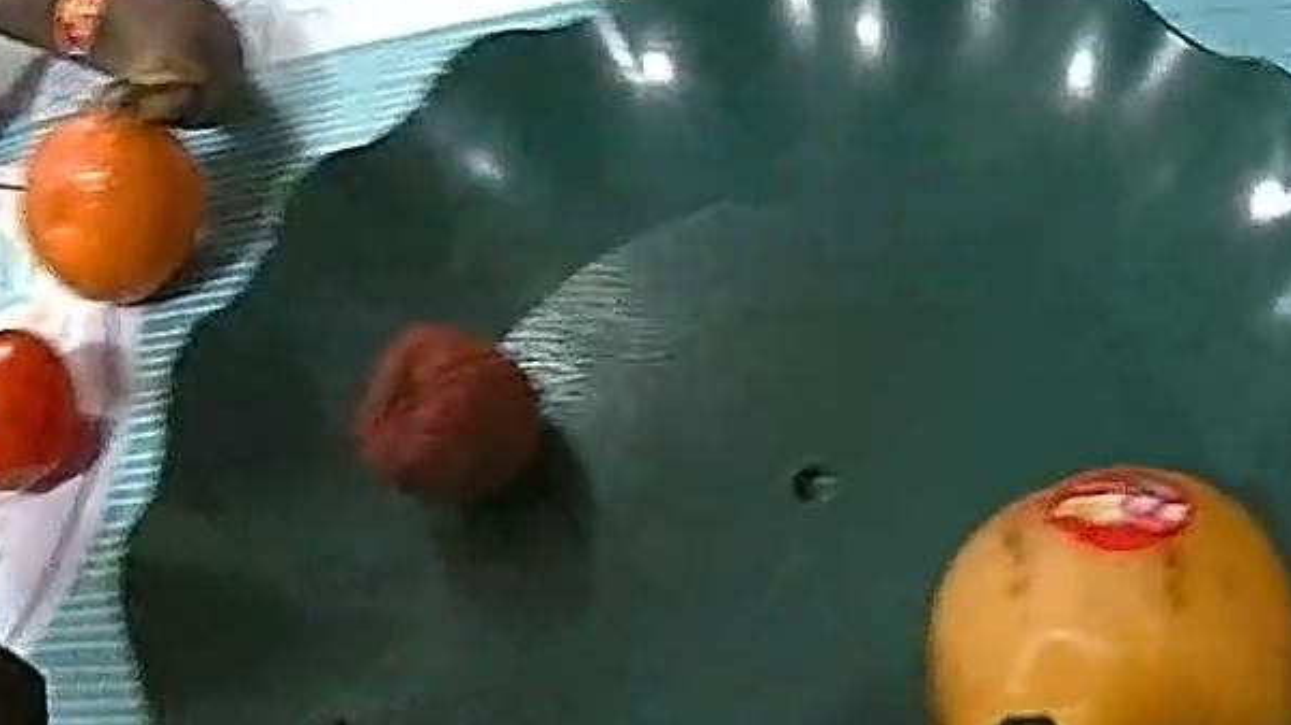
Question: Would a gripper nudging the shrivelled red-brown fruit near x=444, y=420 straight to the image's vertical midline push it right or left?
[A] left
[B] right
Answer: [B] right

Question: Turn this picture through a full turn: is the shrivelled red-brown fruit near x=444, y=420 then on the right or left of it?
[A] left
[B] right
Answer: [A] left

